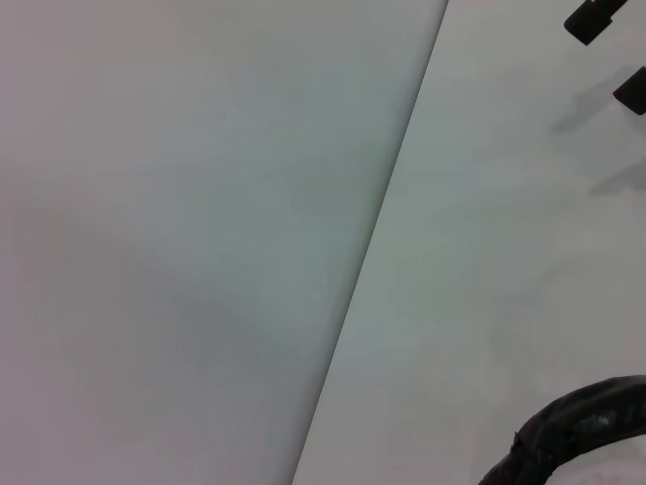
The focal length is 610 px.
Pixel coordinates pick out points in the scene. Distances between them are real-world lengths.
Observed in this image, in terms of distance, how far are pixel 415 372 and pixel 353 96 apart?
0.720 feet

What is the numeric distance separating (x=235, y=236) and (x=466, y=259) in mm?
167

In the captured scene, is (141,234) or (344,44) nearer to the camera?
(141,234)

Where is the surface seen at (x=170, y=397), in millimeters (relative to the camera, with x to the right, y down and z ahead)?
(-85, 89, 359)

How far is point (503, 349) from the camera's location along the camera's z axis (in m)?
0.391

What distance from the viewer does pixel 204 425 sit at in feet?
1.244

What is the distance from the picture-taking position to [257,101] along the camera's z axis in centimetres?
40.7

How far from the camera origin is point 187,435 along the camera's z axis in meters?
0.369

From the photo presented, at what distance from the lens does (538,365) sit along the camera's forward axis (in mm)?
373

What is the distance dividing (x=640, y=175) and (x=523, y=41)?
0.179 meters

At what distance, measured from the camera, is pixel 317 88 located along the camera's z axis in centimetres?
45.4

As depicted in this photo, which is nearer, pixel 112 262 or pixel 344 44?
pixel 112 262

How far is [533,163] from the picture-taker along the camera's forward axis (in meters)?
0.450

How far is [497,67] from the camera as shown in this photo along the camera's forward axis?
1.715ft

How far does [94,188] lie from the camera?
0.319 metres

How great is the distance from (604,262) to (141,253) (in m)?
0.277

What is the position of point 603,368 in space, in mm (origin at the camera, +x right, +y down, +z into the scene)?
(162, 70, 351)

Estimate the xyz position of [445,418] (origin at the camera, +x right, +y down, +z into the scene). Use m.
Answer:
(0.082, 0.110, 0.390)

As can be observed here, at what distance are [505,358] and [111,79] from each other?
28.2 cm

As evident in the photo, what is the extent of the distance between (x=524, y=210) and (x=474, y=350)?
10.7 centimetres

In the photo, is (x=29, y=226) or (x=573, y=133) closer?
(x=29, y=226)
